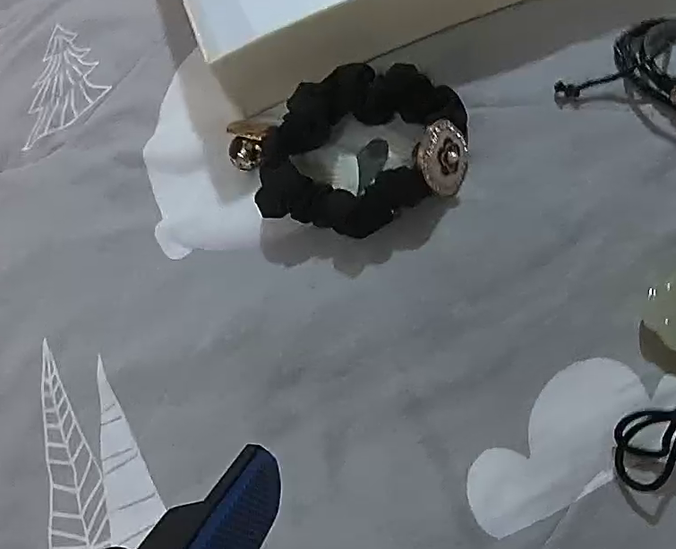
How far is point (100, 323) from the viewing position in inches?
7.32

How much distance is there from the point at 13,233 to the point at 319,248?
14.4cm

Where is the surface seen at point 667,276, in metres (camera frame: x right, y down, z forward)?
(0.099, 0.000, 0.147)

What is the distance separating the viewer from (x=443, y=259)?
166mm

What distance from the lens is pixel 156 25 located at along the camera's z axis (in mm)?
237

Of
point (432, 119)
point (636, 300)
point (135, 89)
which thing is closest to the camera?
point (636, 300)

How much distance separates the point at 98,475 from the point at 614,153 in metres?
0.20

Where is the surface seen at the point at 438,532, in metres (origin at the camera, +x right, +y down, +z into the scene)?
(0.025, 0.071, 0.139)

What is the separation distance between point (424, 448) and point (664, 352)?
0.249 feet

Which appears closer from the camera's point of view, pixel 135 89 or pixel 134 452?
pixel 134 452

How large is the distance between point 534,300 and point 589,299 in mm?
17

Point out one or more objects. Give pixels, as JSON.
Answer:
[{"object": "black scrunchie bracelet", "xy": [362, 150]}]

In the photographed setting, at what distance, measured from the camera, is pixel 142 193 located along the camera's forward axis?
20.1 centimetres

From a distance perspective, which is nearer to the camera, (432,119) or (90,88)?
(432,119)

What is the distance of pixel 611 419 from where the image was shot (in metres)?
0.14

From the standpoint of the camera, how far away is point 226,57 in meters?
0.17

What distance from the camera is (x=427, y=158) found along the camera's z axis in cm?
16.0

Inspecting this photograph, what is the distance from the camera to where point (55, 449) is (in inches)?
6.86
